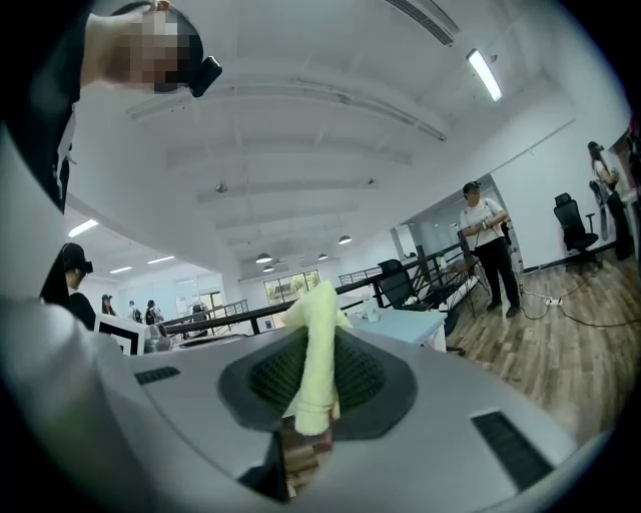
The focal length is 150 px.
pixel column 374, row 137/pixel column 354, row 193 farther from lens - pixel column 354, row 193
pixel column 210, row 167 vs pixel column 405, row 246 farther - pixel column 405, row 246
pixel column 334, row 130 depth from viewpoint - 2.44 meters
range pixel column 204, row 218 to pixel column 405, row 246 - 6.66 meters
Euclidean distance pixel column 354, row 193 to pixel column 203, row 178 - 4.52 meters
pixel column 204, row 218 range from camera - 3.66 meters
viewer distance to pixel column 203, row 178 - 2.54 meters
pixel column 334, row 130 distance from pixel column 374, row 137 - 1.00 meters
